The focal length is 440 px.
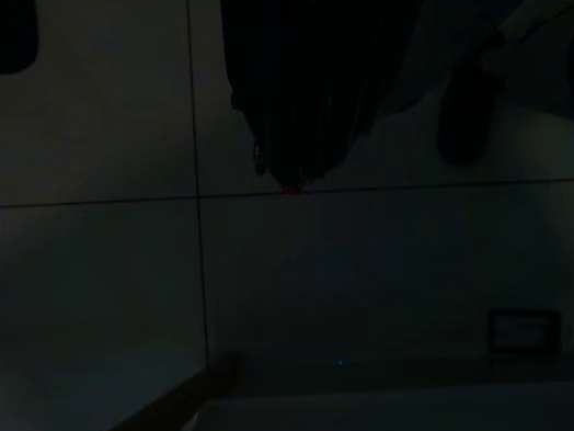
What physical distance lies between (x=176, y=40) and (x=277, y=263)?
37.0 cm

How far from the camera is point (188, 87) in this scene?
0.653 m

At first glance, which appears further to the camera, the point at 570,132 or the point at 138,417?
the point at 570,132

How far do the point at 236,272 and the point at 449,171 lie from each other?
14.20 inches

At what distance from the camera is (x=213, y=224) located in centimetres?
66.6

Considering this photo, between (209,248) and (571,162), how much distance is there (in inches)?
22.29

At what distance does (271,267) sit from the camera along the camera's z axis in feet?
2.218

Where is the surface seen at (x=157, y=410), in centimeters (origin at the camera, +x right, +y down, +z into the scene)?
(-13.3, 19.9, 43.1)

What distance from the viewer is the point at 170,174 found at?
26.00 inches

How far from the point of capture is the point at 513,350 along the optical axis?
690mm

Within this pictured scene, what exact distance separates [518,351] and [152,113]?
0.674m

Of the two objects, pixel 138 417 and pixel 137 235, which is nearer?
pixel 138 417

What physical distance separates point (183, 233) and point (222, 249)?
6.6 cm

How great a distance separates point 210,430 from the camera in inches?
20.26

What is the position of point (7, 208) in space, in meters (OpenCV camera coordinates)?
(-0.436, -0.010, 0.650)

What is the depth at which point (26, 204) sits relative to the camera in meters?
0.650

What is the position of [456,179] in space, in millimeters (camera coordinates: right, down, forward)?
(256, -54, 676)

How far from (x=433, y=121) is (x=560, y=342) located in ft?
1.306

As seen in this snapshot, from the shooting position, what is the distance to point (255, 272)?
675 millimetres

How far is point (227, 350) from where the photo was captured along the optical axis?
26.79 inches

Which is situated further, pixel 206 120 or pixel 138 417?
pixel 206 120
